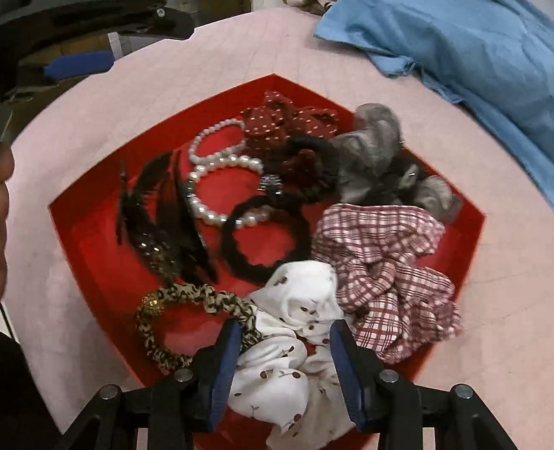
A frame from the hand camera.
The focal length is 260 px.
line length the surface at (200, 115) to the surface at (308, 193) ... 5 inches
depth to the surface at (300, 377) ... 4 inches
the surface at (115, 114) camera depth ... 10 inches
